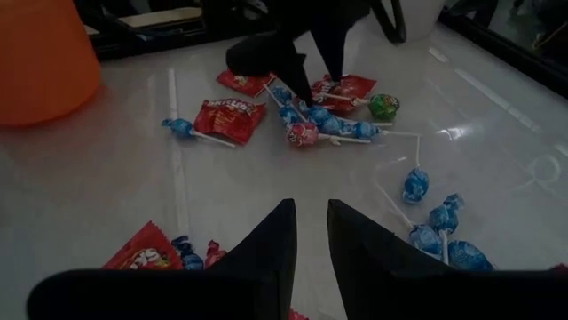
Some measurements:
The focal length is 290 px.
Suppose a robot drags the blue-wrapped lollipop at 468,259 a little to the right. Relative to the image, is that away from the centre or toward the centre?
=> Away from the centre.
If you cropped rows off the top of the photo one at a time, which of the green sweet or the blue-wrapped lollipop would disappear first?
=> The green sweet.
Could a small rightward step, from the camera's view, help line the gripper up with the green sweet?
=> Yes.
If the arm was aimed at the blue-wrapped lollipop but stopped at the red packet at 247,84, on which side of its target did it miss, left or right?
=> Left.
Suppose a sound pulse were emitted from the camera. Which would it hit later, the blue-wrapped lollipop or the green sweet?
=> The green sweet.
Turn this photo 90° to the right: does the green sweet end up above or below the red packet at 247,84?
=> Below.
